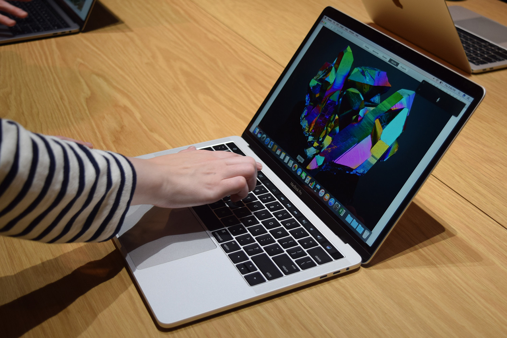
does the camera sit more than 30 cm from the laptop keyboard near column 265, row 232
yep

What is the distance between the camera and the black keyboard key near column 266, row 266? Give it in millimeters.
521

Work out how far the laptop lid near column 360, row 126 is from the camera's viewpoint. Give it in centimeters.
58.1

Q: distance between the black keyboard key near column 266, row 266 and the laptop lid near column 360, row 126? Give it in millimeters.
180

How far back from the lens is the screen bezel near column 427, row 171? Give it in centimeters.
52.2

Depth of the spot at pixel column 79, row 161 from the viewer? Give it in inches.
18.1

